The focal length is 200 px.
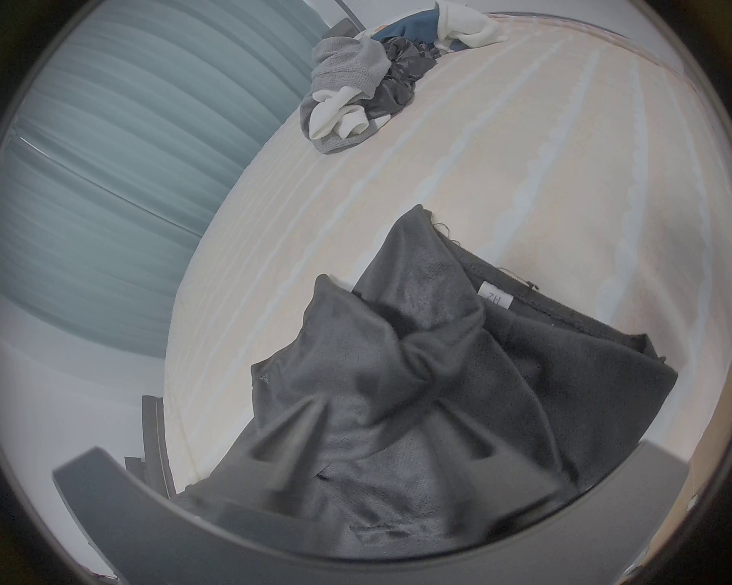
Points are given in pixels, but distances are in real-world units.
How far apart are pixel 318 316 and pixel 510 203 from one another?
0.174m

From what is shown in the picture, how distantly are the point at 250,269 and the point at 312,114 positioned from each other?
0.865 feet

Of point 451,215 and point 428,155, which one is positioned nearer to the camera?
point 451,215

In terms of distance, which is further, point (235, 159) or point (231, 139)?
point (235, 159)

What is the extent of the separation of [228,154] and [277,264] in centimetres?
136.2

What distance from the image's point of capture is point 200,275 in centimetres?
57.1

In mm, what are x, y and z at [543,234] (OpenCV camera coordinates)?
(108, -36, 92)

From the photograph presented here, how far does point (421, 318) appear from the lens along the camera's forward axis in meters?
0.126

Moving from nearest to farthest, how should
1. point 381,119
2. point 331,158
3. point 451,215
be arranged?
point 451,215 < point 381,119 < point 331,158

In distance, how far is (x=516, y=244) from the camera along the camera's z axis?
10.1cm

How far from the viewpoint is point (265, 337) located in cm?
21.1

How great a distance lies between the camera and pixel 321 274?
183 mm

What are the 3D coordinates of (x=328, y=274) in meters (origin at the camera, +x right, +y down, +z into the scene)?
(-0.034, -0.017, 0.181)

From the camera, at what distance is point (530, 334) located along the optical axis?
8.0 centimetres

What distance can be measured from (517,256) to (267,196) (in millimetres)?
451

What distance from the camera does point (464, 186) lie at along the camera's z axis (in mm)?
131

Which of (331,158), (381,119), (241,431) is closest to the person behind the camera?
(241,431)

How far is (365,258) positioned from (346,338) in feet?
0.218

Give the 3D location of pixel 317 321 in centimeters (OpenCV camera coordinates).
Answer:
(-4.3, 2.5, 17.1)

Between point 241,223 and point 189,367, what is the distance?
0.401m

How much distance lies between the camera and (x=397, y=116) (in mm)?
215

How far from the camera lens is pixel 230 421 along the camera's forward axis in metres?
0.212

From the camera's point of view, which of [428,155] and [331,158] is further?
[331,158]
